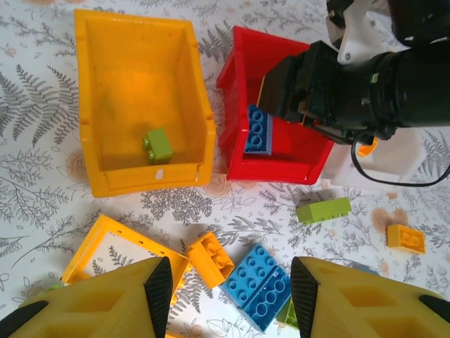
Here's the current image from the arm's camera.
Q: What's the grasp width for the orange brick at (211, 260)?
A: 36 millimeters.
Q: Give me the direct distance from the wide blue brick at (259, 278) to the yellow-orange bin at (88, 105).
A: 243 millimeters.
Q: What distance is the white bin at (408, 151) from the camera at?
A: 383 millimeters.
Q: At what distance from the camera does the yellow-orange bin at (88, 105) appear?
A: 239 millimeters.
